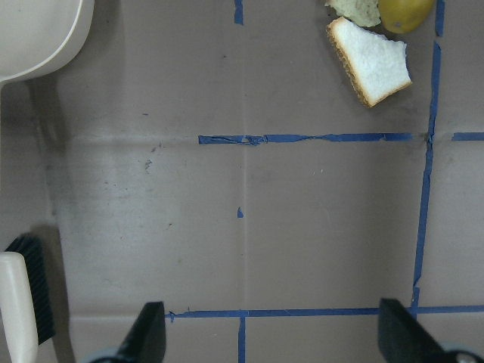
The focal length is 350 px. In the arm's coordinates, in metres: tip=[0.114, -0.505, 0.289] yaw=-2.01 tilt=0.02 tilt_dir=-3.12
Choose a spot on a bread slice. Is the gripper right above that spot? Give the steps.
Bread slice: pixel (372, 58)
Where the gripper would land: (251, 196)
Error right in the picture ≈ 0.143 m
Error up in the picture ≈ 0.163 m
Picture right, in the arm's axes = (cos(yaw), sin(yaw)) = (cos(-2.01), sin(-2.01)) = (-0.425, -0.905)
Picture up, in the arm's axes = (-sin(yaw), cos(yaw)) = (0.905, -0.425)
Move = error right × picture right + error up × picture up = 0.143 × (-0.425, -0.905) + 0.163 × (0.905, -0.425) = (0.087, -0.199) m
Goal = tip + move = (0.114, -0.505) + (0.087, -0.199) = (0.201, -0.704) m
Distance to move = √(0.087² + (-0.199)²) = 0.217 m
Lined up (within 0.02 m)? 0.217 ≥ 0.02, so no
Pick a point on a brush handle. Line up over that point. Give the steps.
Brush handle: pixel (16, 296)
Where the gripper would land: (251, 196)
Error right in the picture ≈ -0.284 m
Error up in the picture ≈ -0.107 m
Picture right, in the arm's axes = (cos(yaw), sin(yaw)) = (cos(-2.01), sin(-2.01)) = (-0.425, -0.905)
Picture up, in the arm's axes = (-sin(yaw), cos(yaw)) = (0.905, -0.425)
Move = error right × picture right + error up × picture up = -0.284 × (-0.425, -0.905) + (-0.107) × (0.905, -0.425) = (0.024, 0.302) m
Goal = tip + move = (0.114, -0.505) + (0.024, 0.302) = (0.138, -0.203) m
Distance to move = √(0.024² + 0.302²) = 0.303 m
Lined up already (within 0.02 m)? 0.303 ≥ 0.02, so no
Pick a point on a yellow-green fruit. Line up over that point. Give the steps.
Yellow-green fruit: pixel (402, 15)
Where the gripper would land: (251, 196)
Error right in the picture ≈ 0.161 m
Error up in the picture ≈ 0.199 m
Picture right, in the arm's axes = (cos(yaw), sin(yaw)) = (cos(-2.01), sin(-2.01)) = (-0.425, -0.905)
Picture up, in the arm's axes = (-sin(yaw), cos(yaw)) = (0.905, -0.425)
Move = error right × picture right + error up × picture up = 0.161 × (-0.425, -0.905) + 0.199 × (0.905, -0.425) = (0.112, -0.230) m
Goal = tip + move = (0.114, -0.505) + (0.112, -0.230) = (0.226, -0.735) m
Distance to move = √(0.112² + (-0.230)²) = 0.256 m
Lined up already (within 0.02 m)? 0.256 ≥ 0.02, so no
